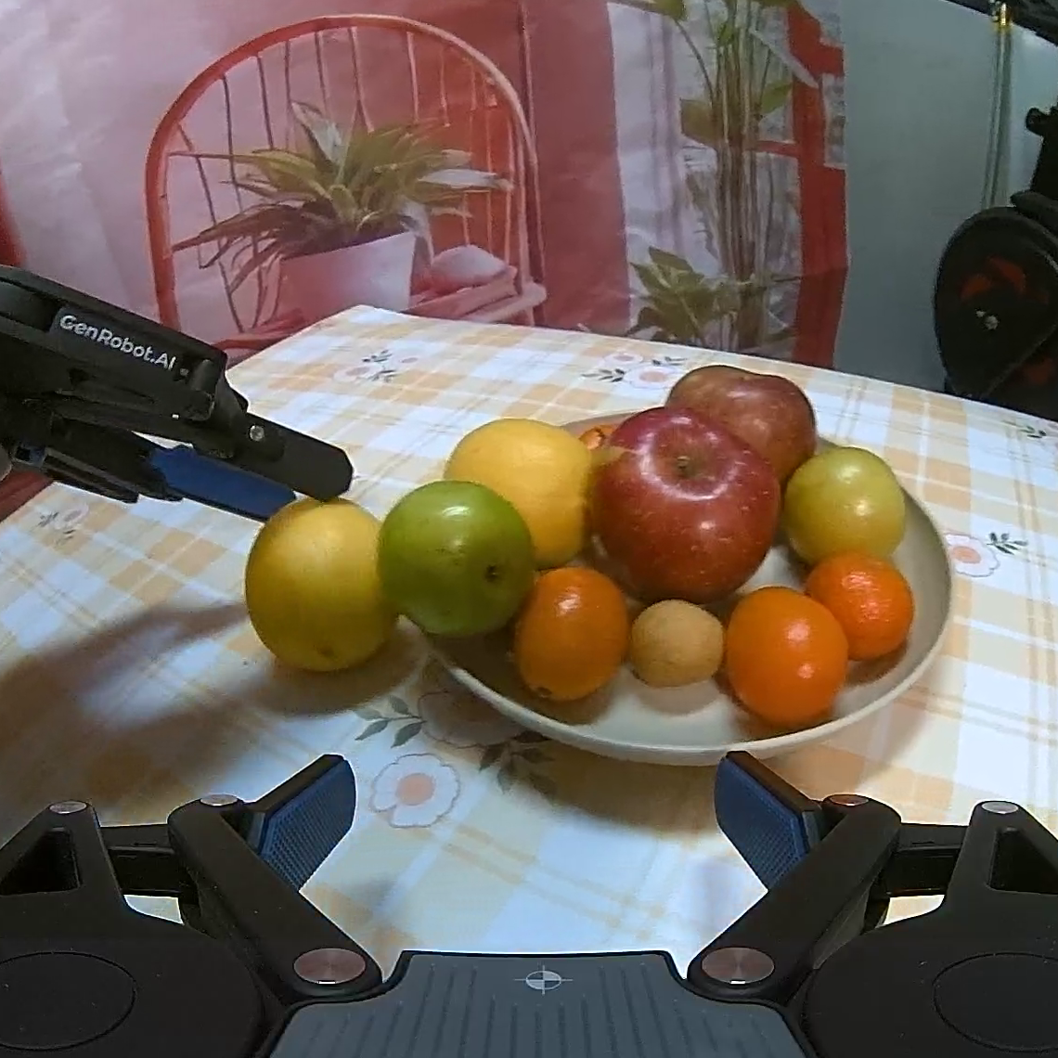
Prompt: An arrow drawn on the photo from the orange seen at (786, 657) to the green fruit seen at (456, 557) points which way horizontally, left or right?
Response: left

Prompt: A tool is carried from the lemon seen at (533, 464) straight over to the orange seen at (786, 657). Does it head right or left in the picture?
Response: right

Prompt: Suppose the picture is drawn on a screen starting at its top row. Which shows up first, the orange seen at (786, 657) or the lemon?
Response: the lemon

